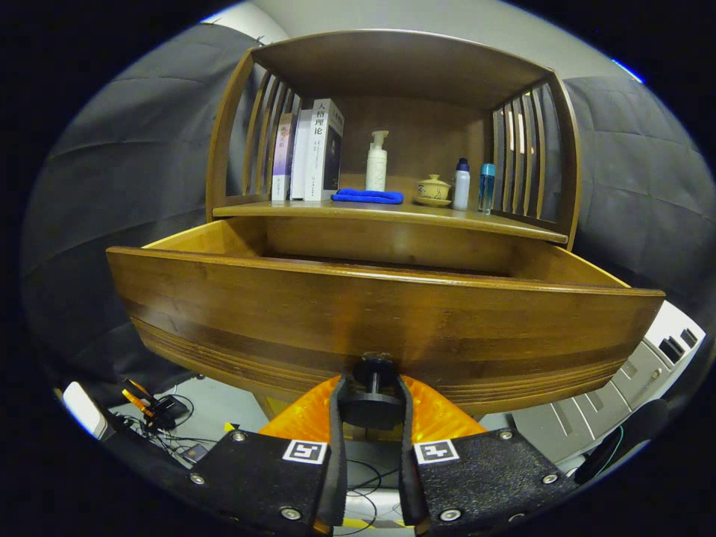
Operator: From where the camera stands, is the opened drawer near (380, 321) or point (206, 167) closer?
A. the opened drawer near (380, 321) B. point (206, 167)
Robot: A
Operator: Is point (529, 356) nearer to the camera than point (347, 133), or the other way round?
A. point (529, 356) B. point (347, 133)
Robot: A
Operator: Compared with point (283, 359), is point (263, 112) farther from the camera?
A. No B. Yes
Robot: B
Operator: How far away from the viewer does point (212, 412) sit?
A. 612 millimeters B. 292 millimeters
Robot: A
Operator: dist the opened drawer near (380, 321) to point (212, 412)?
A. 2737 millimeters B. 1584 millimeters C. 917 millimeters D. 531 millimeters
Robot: C
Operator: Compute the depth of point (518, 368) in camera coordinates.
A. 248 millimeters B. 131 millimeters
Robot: B
